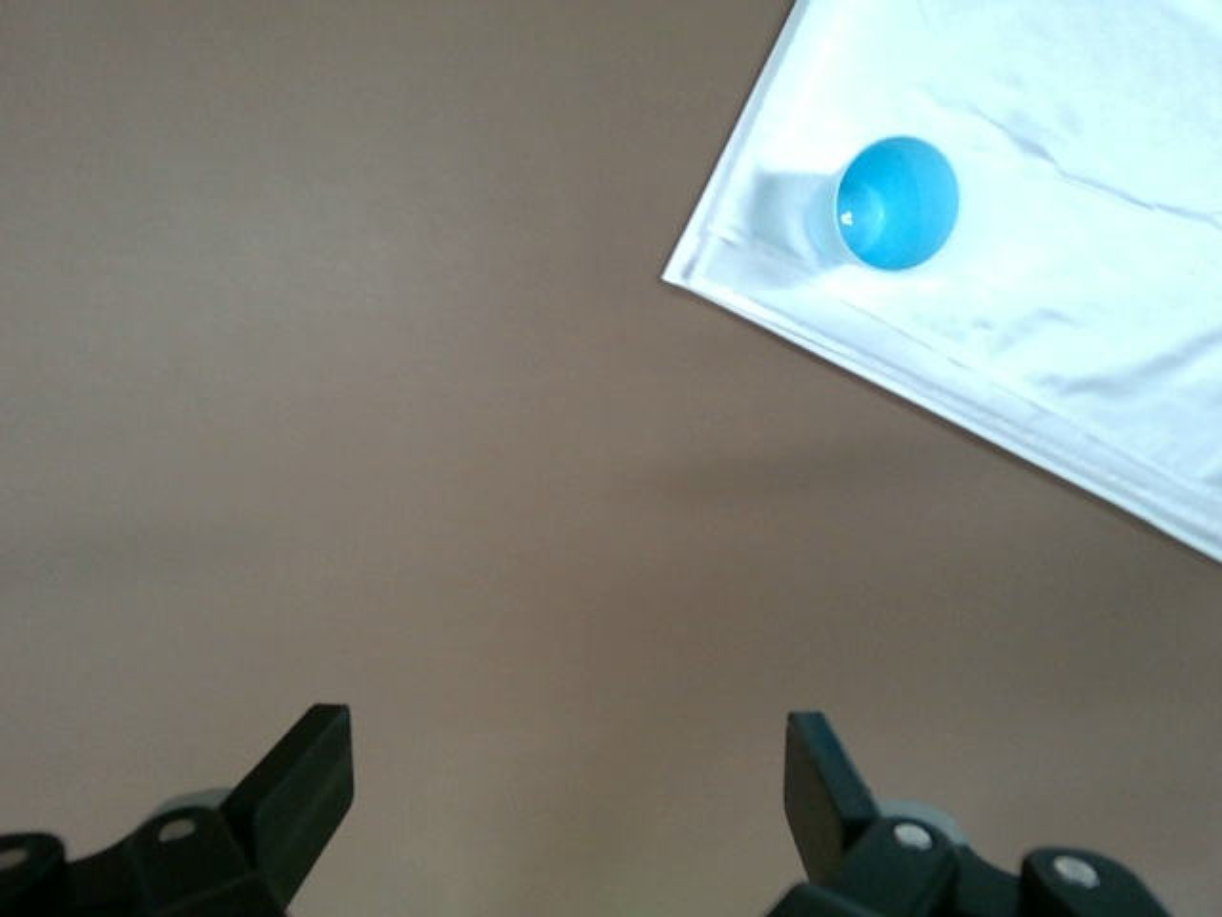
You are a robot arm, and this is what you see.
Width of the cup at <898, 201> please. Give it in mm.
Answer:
95 millimetres
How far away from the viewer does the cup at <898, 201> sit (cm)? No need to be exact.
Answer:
48 centimetres
